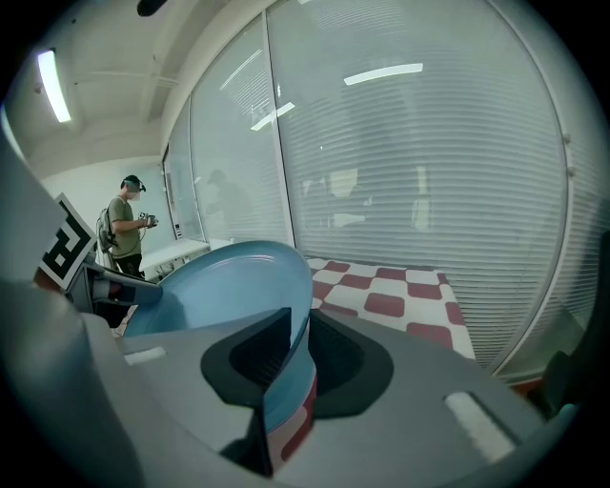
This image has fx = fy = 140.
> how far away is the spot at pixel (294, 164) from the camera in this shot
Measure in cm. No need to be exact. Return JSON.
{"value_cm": 52}
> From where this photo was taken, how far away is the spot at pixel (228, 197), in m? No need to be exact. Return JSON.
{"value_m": 0.82}
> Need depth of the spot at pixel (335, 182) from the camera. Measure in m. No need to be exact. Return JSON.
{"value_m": 0.46}
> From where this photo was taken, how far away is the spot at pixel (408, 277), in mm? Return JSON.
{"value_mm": 347}
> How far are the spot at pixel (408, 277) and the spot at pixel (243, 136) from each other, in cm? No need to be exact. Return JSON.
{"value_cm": 91}
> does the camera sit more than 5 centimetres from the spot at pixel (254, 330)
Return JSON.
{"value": true}
